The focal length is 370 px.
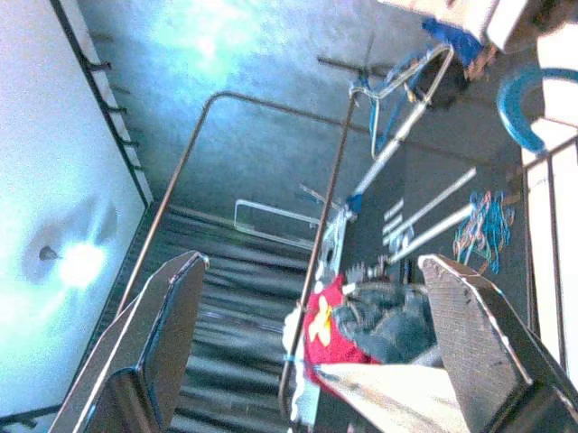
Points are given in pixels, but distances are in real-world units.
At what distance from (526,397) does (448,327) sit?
0.033 meters

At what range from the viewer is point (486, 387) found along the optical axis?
0.078 metres

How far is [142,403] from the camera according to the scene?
0.070 metres

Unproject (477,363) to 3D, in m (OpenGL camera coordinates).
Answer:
(0.042, -0.033, -0.081)

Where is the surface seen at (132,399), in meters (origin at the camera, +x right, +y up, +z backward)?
(-0.030, -0.035, -0.070)

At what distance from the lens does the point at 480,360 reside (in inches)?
3.13

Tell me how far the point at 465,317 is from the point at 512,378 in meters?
0.019

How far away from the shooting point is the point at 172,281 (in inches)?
3.57

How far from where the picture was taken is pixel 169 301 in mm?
81

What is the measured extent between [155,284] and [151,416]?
0.028 meters

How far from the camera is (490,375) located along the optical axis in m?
0.075

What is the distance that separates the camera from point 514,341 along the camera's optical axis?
0.235ft

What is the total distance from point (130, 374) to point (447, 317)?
8.0 cm

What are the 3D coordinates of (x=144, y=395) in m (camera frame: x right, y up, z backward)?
(-0.028, -0.035, -0.070)

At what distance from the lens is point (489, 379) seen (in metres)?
0.076

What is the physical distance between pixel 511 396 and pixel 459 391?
0.025m

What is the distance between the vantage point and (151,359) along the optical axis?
0.234 feet
